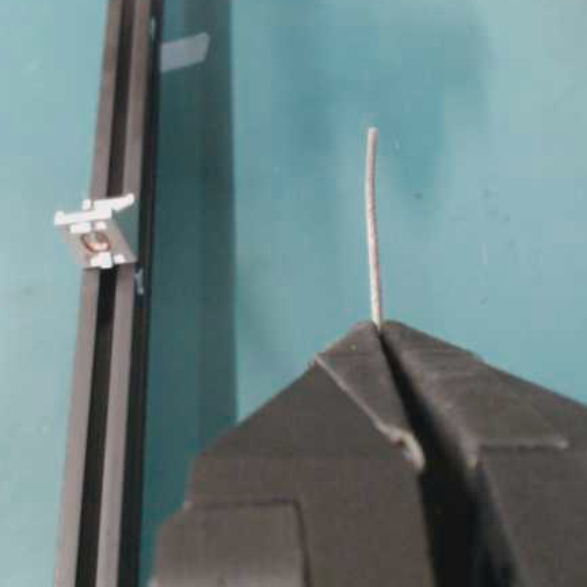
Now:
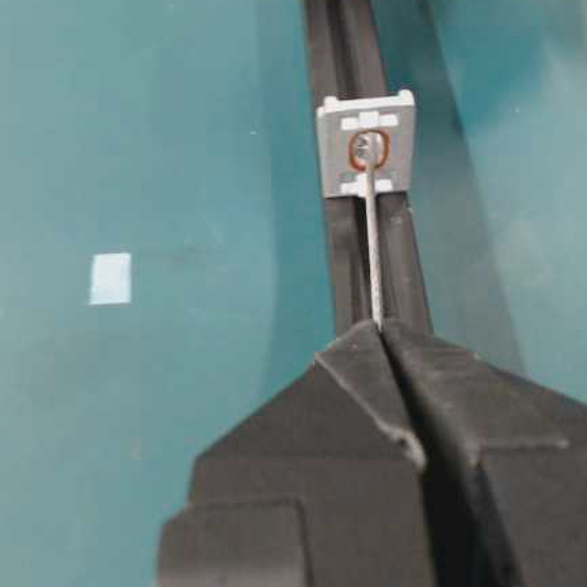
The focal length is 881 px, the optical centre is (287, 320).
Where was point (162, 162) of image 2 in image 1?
[17, 219]
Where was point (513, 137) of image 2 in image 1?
[268, 191]
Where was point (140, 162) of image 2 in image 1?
[2, 220]
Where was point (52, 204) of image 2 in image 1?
out of view
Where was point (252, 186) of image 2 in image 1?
hidden
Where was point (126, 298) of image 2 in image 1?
out of view
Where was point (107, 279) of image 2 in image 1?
out of view
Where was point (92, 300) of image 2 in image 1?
out of view
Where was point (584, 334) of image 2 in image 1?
[282, 347]
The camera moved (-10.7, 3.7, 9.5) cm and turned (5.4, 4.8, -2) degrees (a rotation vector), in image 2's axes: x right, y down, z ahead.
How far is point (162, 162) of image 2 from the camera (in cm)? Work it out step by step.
Match in image 1: (17, 219)
Lens distortion: small
Without the rotation = (17, 219) rotated by (-5.4, -4.8, 2) degrees = (-62, 290)
Disparity in x = -62 - 162 = -224 px
Pixels from centre = -62 - 287 = -349 px
Depth = (focal length × move right - pixels from centre × move ahead) / disparity = (881 × (-10.7) - (-349) × 9.5) / (-224) = (-9426.7 - (-3315.5)) / (-224) = -6111.2 / (-224) = 27.3 cm
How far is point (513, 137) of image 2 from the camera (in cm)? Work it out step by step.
Match in image 1: (268, 191)
Lens distortion: small
Without the rotation = (268, 191) rotated by (-5.4, -4.8, 2) degrees = (197, 273)
Disparity in x = 197 - 513 = -316 px
Pixels from centre = 197 - 287 = -90 px
Depth = (focal length × move right - pixels from centre × move ahead) / disparity = (881 × (-10.7) - (-90) × 9.5) / (-316) = (-9426.7 - (-855)) / (-316) = -8571.7 / (-316) = 27.1 cm
